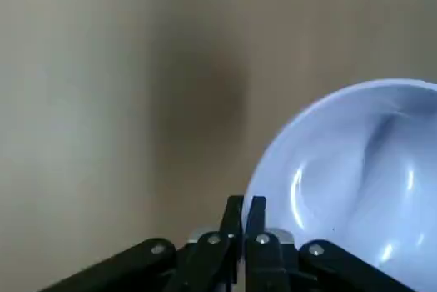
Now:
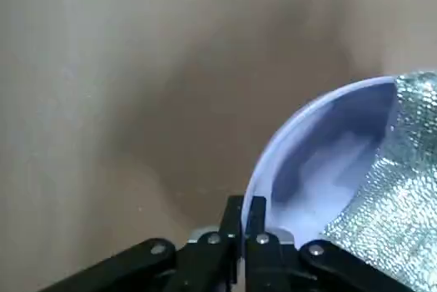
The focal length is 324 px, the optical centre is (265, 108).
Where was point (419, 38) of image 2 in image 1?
out of view
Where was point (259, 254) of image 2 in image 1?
on the gripper
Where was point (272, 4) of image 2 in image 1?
[395, 68]
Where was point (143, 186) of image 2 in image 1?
hidden
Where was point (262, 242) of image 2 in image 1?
on the gripper
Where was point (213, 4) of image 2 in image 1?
[362, 72]
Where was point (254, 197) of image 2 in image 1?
on the gripper
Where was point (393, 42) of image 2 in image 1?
out of view
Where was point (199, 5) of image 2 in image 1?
[354, 73]
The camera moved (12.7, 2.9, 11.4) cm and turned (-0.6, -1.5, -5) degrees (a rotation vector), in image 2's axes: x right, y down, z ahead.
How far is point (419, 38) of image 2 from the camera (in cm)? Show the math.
Match in image 1: out of view, so can't triangulate
Depth ≈ 19.2 cm
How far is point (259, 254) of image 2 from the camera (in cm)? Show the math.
Match in image 1: it moves with the camera, so can't triangulate
Depth ≈ 10.0 cm
